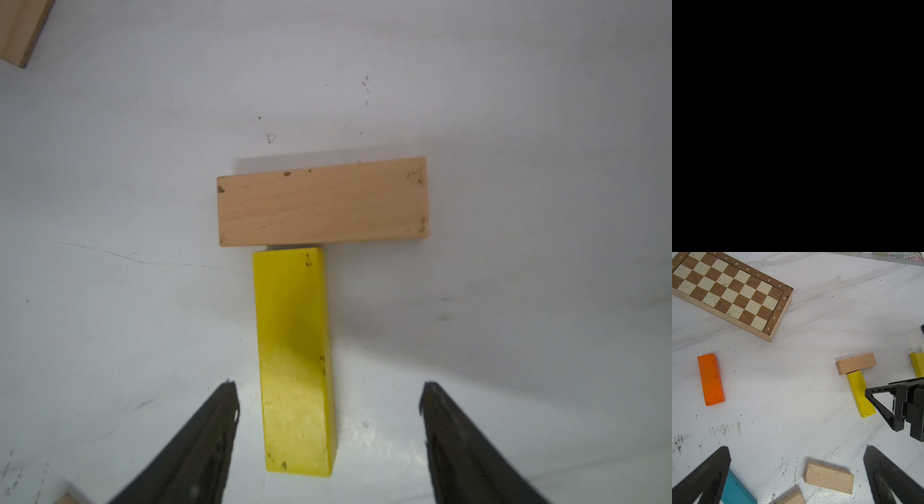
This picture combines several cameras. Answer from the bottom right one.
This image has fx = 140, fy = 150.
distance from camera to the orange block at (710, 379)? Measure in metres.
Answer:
Around 0.259 metres
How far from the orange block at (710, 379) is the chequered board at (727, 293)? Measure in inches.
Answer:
Around 6.5 inches
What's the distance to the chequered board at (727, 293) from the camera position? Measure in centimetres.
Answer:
Around 28.5 centimetres
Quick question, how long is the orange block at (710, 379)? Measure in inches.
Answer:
Around 3.5 inches
